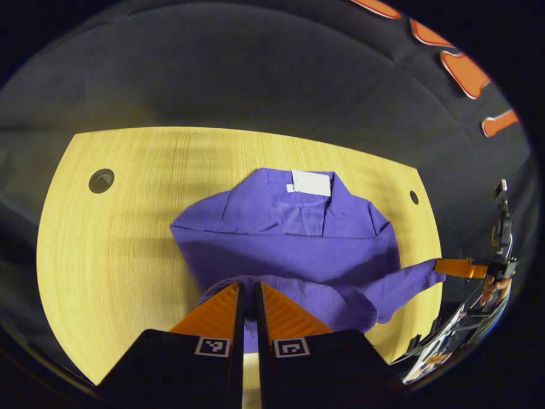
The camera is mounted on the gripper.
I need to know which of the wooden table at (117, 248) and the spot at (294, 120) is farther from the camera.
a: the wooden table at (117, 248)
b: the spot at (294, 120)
b

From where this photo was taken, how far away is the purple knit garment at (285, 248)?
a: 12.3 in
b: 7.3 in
a

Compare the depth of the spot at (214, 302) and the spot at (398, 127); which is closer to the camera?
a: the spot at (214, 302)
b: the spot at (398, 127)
a

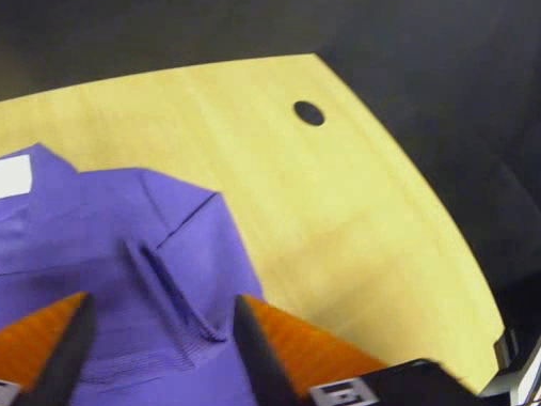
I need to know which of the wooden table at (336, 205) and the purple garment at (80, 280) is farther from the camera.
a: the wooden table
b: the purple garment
a

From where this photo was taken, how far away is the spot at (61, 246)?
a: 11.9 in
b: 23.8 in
a

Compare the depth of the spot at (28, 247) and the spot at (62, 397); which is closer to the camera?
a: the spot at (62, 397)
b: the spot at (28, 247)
a

